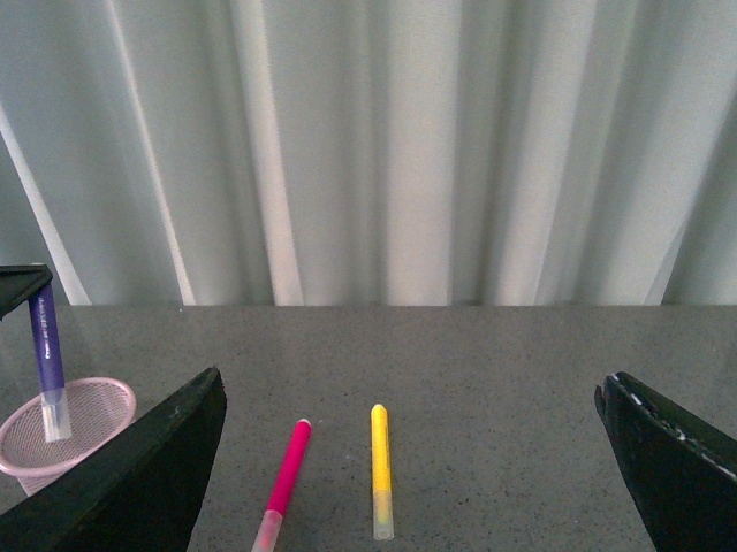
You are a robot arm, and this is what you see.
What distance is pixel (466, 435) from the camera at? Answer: 43.9 cm.
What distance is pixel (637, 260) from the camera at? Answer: 61.0 cm.
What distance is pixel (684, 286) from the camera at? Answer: 65.5 cm.
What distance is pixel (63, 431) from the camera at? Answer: 36.2 cm.
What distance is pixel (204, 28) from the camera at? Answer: 51.4 cm.
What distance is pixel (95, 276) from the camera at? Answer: 64.3 cm.
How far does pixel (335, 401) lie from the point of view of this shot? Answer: 48.3 cm.
